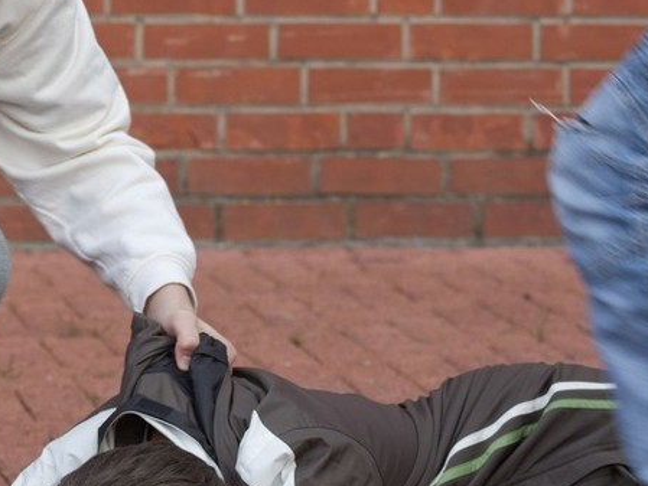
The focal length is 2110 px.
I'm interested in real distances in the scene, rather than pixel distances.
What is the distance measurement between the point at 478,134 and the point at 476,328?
112 centimetres

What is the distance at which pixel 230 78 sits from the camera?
21.2 ft

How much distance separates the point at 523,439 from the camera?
3.36 meters

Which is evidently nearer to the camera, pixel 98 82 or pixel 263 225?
pixel 98 82

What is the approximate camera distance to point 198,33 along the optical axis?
642 cm

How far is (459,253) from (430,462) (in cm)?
336

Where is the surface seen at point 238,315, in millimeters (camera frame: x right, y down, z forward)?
(-233, 197, 5760)

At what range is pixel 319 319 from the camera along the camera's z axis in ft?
18.8

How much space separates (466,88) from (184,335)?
3443 millimetres

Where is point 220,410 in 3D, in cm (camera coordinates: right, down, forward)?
(-16, 25, 318)

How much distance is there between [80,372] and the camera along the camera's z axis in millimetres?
5086

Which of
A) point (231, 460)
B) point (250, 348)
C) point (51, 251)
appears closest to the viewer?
point (231, 460)

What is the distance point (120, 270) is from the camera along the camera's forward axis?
11.3ft

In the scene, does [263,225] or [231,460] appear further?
[263,225]

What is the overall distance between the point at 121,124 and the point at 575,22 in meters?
3.30

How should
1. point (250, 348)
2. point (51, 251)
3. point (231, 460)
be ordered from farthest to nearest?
point (51, 251)
point (250, 348)
point (231, 460)

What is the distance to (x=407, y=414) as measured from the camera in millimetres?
3371

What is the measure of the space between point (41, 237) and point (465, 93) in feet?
4.57

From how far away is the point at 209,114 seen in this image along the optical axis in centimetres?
647

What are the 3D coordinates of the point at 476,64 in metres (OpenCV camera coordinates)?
(0.47, -0.56, 6.61)

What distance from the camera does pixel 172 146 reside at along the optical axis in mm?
6447

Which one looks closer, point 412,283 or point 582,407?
point 582,407

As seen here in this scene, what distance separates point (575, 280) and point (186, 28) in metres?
1.39
